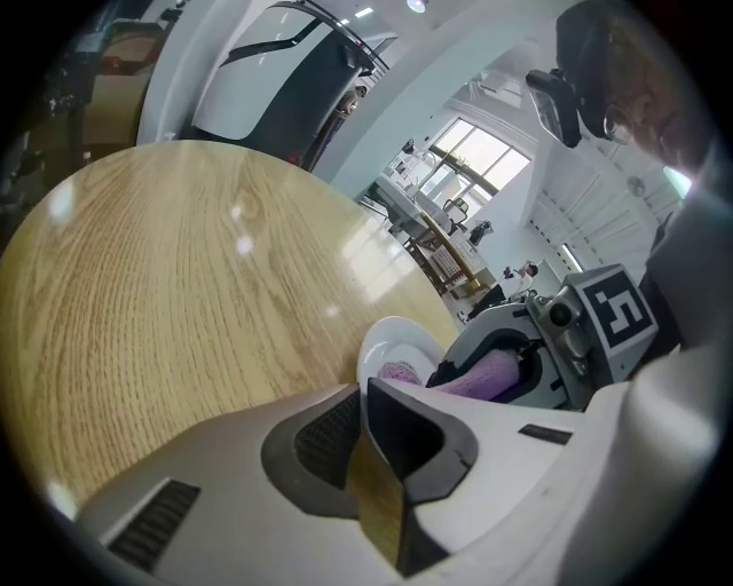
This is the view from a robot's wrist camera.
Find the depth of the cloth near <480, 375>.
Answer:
4.2 inches.
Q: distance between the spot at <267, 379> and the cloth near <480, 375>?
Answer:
5.5 inches.
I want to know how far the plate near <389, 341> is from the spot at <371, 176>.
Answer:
33.2 inches.
